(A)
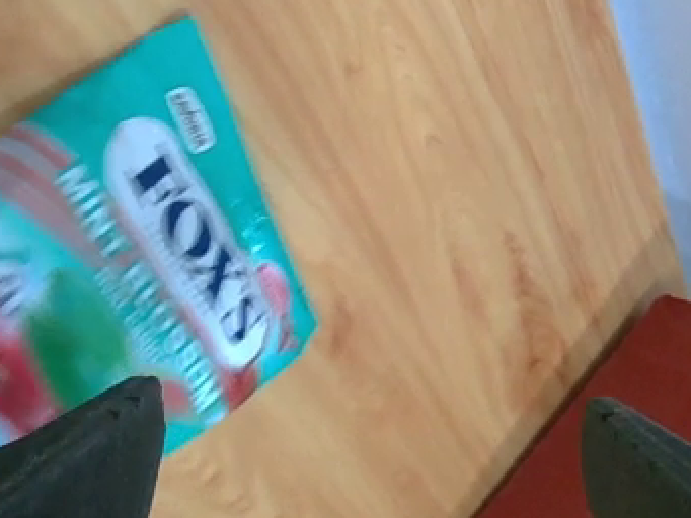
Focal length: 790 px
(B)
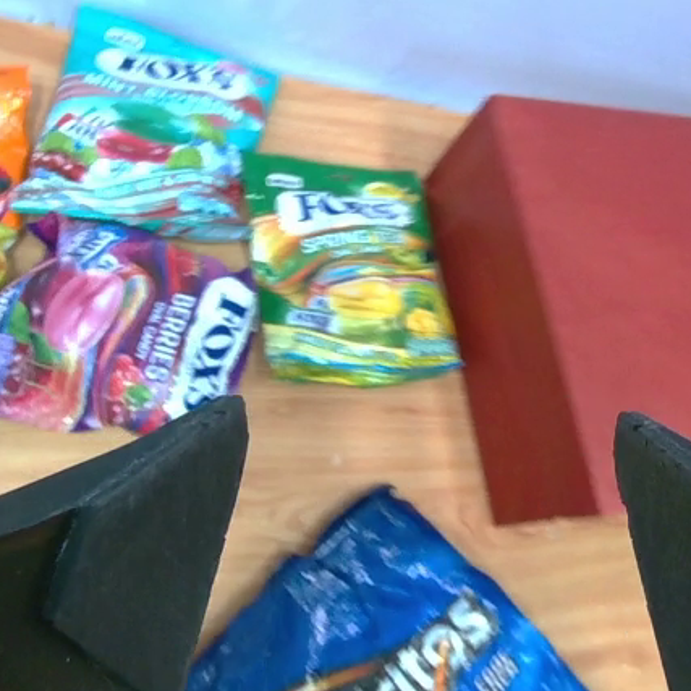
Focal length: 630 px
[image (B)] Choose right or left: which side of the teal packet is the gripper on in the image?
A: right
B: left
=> A
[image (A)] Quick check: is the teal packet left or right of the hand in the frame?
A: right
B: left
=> B
